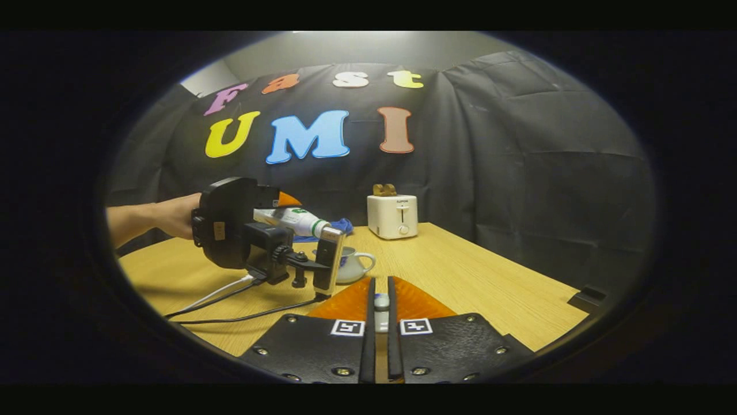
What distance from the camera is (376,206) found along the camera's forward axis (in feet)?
1.902

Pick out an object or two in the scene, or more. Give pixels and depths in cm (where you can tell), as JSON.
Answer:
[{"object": "white toaster", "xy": [393, 216], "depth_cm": 53.4}, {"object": "bottle", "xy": [293, 221]}, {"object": "coaster", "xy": [343, 225]}, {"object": "teapot lid", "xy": [381, 302]}, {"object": "table", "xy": [489, 276], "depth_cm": 25.6}]

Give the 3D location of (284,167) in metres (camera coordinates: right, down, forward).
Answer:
(-0.316, -0.262, 0.669)

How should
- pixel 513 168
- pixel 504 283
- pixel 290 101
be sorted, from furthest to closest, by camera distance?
pixel 290 101 → pixel 513 168 → pixel 504 283

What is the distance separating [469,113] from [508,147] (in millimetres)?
256

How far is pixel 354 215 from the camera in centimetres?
75.5

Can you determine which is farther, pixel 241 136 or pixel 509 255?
pixel 241 136

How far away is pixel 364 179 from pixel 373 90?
0.504 m

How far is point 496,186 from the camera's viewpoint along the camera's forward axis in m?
0.567

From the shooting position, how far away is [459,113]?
631 mm

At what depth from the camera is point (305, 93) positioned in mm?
636

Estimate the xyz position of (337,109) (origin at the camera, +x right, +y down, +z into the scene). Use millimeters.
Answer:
(-112, -562, 658)

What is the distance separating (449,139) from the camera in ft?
2.230

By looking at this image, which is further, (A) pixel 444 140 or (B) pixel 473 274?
(A) pixel 444 140

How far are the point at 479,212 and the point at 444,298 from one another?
22.08 inches

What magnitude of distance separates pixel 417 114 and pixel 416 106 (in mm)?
55

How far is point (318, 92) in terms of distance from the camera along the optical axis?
0.641 meters

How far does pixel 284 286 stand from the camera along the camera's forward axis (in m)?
0.284
